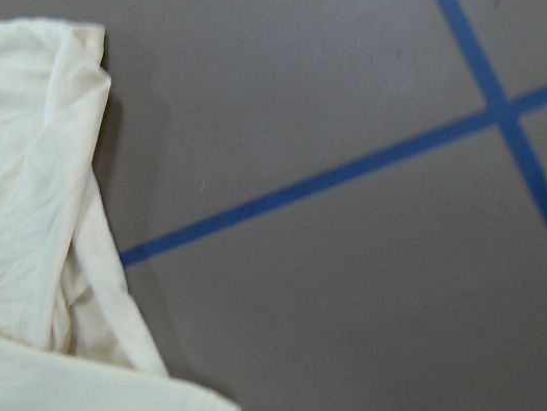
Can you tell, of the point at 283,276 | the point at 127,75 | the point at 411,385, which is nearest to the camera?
the point at 411,385

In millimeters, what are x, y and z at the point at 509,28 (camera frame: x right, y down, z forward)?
(122, -92, 252)

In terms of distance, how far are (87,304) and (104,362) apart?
0.119ft

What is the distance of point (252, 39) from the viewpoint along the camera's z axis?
291 millimetres

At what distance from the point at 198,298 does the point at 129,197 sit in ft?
0.26

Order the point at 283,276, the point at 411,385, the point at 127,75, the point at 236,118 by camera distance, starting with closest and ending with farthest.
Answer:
1. the point at 411,385
2. the point at 283,276
3. the point at 236,118
4. the point at 127,75

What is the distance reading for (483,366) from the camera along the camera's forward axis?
0.23 m

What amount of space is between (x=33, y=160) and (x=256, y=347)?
188 mm

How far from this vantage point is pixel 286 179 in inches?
10.73

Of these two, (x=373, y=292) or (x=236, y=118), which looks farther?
(x=236, y=118)

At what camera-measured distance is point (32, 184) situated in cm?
30.9

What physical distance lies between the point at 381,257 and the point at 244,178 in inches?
3.49

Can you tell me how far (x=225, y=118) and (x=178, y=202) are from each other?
0.190ft

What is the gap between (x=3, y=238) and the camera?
310 mm

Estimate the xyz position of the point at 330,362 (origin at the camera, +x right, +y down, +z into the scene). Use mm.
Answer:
(30, 82, 252)

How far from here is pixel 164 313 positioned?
0.921 ft

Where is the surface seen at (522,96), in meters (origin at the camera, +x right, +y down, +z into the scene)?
(0.126, -0.055, 0.245)

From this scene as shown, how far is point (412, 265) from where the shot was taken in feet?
0.81

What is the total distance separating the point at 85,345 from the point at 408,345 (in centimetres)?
18.7

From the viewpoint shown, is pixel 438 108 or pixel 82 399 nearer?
pixel 438 108

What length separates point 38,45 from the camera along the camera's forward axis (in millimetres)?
327

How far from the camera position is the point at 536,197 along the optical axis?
0.24m
